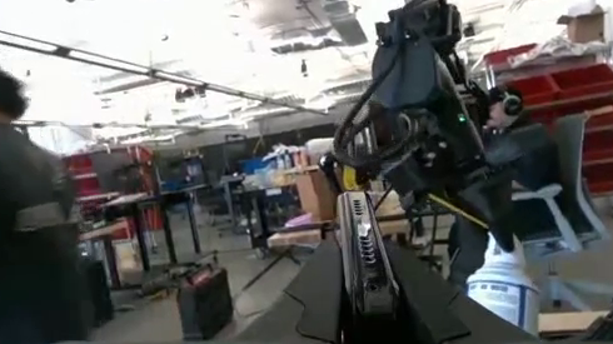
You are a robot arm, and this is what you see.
the surface at <174, 71> distance from the surface at <537, 189> (feet)	14
the surface at <174, 71> depth estimate (feet)	16
distance the surface at <287, 273> to the surface at <104, 193> (feet)	7
the surface at <104, 193> camera depth (feet)	14
camera depth of the surface at <537, 189> (feet)	7
less depth (the surface at <257, 217> vs the surface at <608, 205>)	surface at <608, 205>
depth order the surface at <287, 273> vs the surface at <337, 84> - farther	surface at <337, 84>
